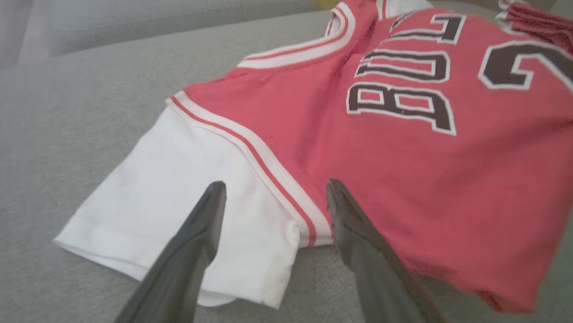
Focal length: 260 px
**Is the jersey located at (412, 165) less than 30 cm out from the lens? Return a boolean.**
True

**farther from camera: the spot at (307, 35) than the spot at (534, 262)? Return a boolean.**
True

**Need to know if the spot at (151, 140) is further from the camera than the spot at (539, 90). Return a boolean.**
True

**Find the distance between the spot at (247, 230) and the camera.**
Close to 14.4 cm.

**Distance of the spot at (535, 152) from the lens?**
11.7 cm, roughly.

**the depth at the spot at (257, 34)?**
32.4 cm from the camera.

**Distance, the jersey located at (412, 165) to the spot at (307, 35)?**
About 25.0 cm.

